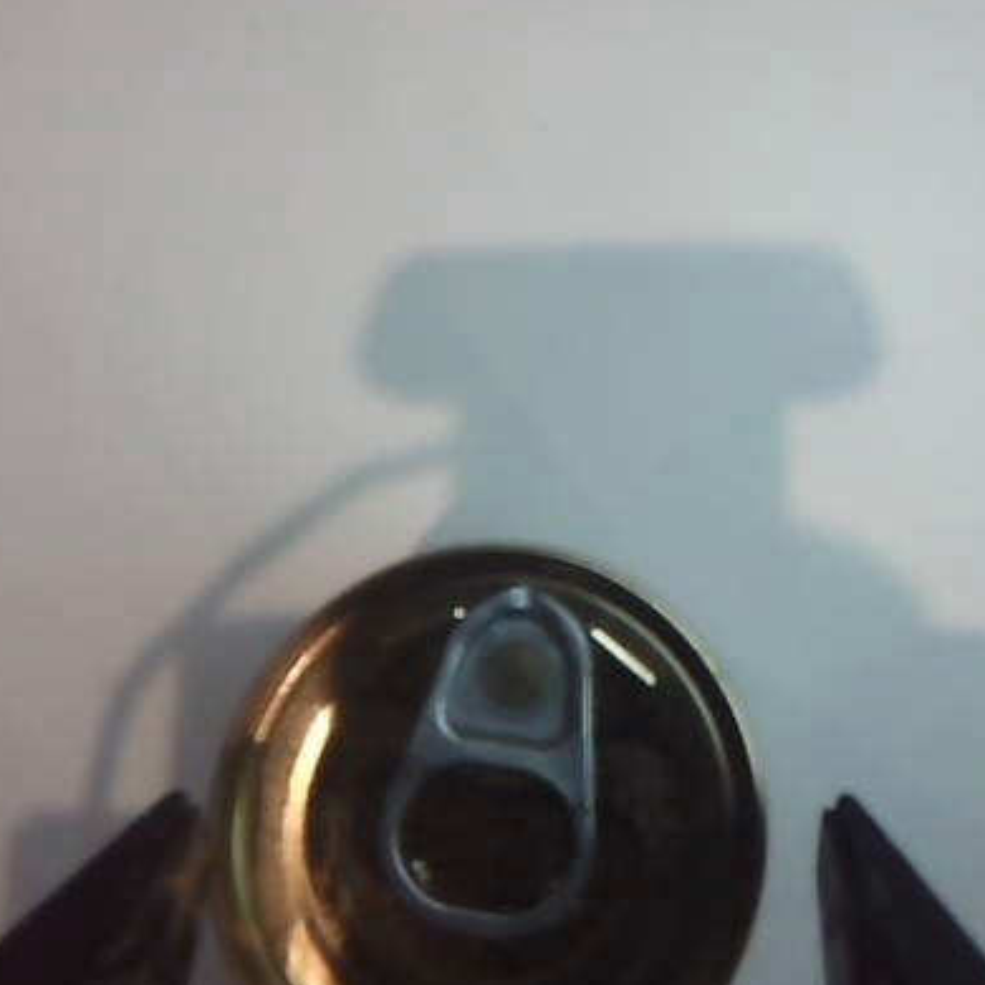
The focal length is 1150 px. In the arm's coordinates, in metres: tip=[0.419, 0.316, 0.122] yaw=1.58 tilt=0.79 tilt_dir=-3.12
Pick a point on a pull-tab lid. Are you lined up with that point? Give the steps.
Pull-tab lid: at (491, 786)
Spot straight below the gripper: (535, 812)
Gap right in the picture: about -0.004 m
Gap up in the picture: about 0.002 m
Picture right, in the arm's axes = (cos(yaw), sin(yaw)) = (cos(1.58), sin(1.58)) = (-0.009, 1.000)
Picture up, in the arm's axes = (-sin(yaw), cos(yaw)) = (-1.000, -0.009)
Move = gap right * picture right + gap up * picture up = -0.004 * (-0.009, 1.000) + 0.002 * (-1.000, -0.009) = (-0.002, -0.004) m
Goal = tip + move = (0.419, 0.316) + (-0.002, -0.004) = (0.417, 0.312) m
Length of the move = sqrt((-0.002)^2 + (-0.004)^2) = 0.004 m
Lined up (within 0.02 m)? 0.004 < 0.02, so yes
